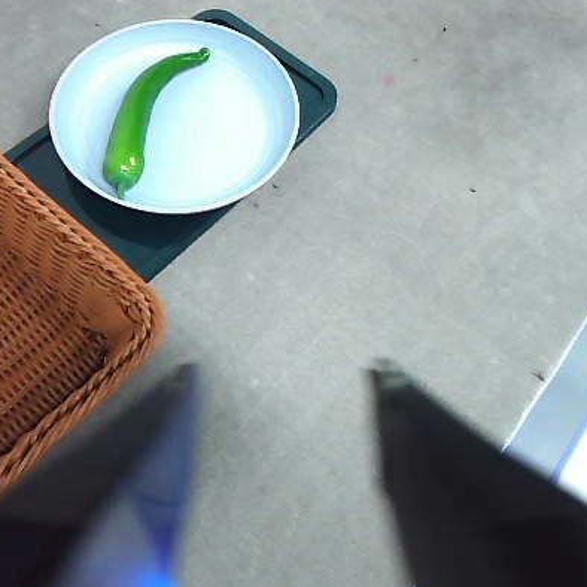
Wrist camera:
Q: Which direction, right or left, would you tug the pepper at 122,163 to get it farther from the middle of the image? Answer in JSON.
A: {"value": "left"}
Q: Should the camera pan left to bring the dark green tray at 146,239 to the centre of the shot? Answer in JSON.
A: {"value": "yes"}
